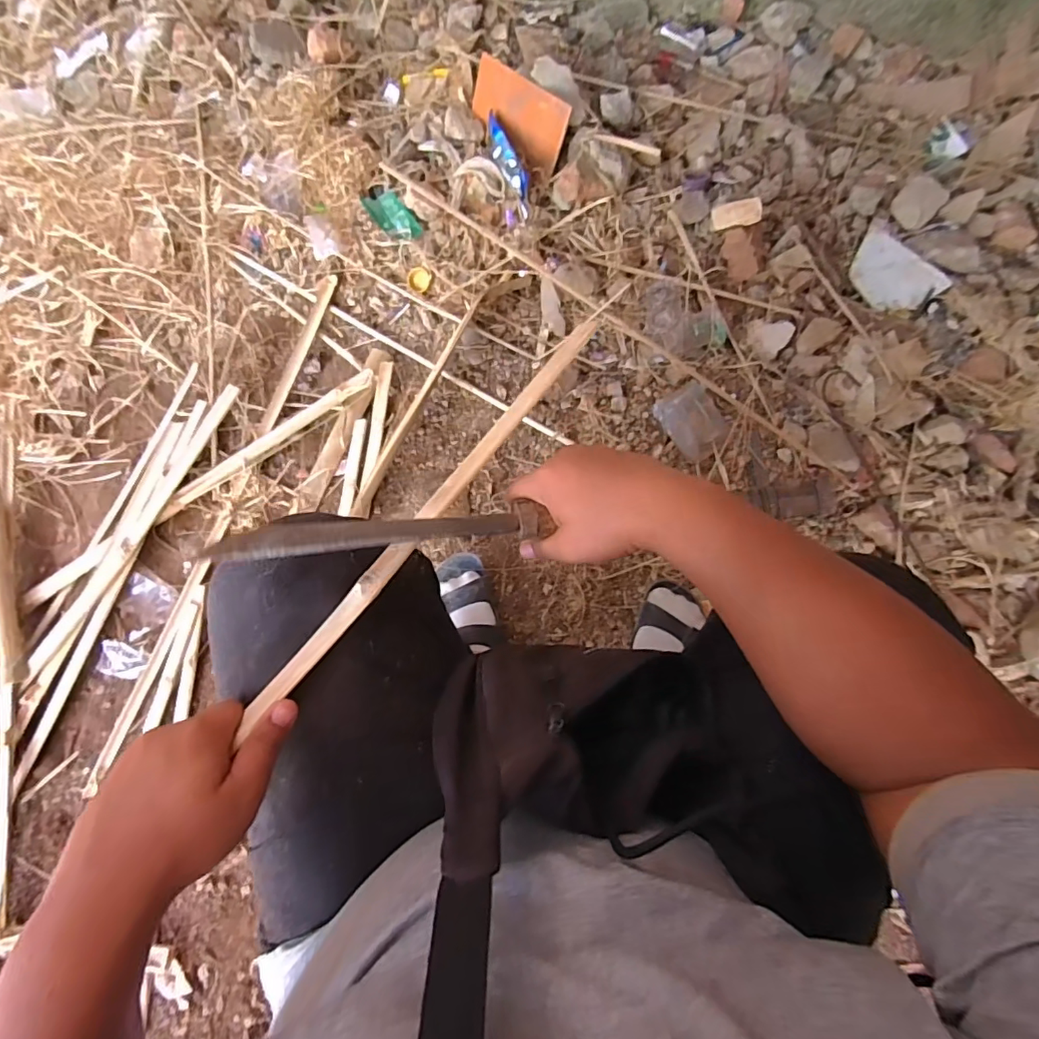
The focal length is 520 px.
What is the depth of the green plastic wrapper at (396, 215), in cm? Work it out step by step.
Edge pixels: (373, 196), (412, 239)
Physical span: about 10.3 cm
Apparent span = sqrt((412 - 373)^2 + (239 - 196)^2) = 58 px
Depth = focal length * physical span / apparent span = 520 * 10.3 / 58 = 92.3 cm
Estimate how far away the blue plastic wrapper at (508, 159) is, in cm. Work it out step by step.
Edge pixels: (493, 113), (525, 218)
Physical span: about 18.9 cm
Apparent span = sqrt((525 - 493)^2 + (218 - 113)^2) = 110 px
Depth = focal length * physical span / apparent span = 520 * 18.9 / 110 = 89.3 cm
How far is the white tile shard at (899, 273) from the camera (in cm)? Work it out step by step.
Edge pixels: (869, 227), (949, 288)
Physical span: about 17.7 cm
Apparent span = sqrt((949 - 869)^2 + (288 - 227)^2) = 101 px
Depth = focal length * physical span / apparent span = 520 * 17.7 / 101 = 91.1 cm
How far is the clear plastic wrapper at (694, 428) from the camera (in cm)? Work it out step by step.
Edge pixels: (668, 393), (711, 454)
Physical span: about 12.0 cm
Apparent span = sqrt((711 - 668)^2 + (454 - 393)^2) = 75 px
Depth = focal length * physical span / apparent span = 520 * 12.0 / 75 = 83.2 cm
